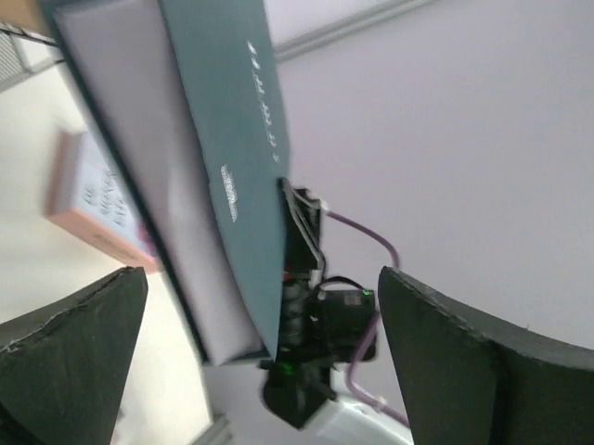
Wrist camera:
The book @ (237, 140) and the spot at pixel (321, 67) are 0.703 metres apart.
Of the book @ (237, 140) and the spot at pixel (564, 268), nearest the camera position is the book @ (237, 140).
Between the spot at pixel (587, 85) and the spot at pixel (333, 359), the one closer to the camera is the spot at pixel (333, 359).
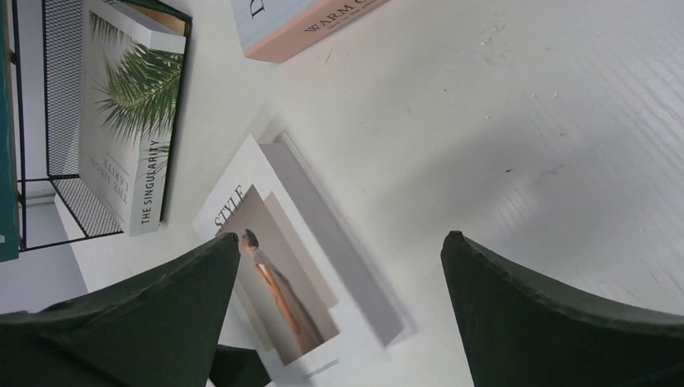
The shelf @ (61, 87) and the spot at pixel (238, 355) are 0.465 metres apart.
Of the shelf @ (61, 87) and the spot at pixel (238, 355), nearest the camera position is the spot at pixel (238, 355).
Between the spot at pixel (288, 145) and the spot at pixel (347, 319), the one closer to the camera is the spot at pixel (347, 319).
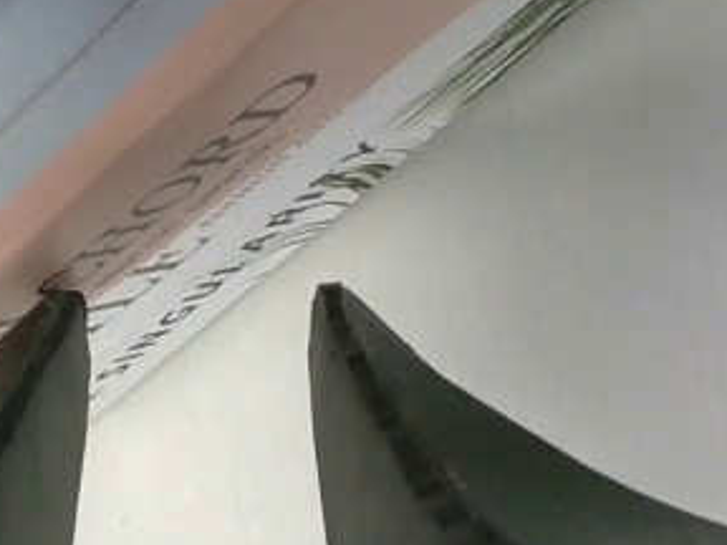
The spot at pixel (183, 21) and the spot at pixel (384, 155) are 0.124 metres apart.
Of the spot at pixel (99, 462) and the spot at pixel (183, 21), nearest the camera position is the spot at pixel (183, 21).
Between the spot at pixel (695, 344) and the spot at pixel (294, 311), the one closer to the camera is the spot at pixel (695, 344).
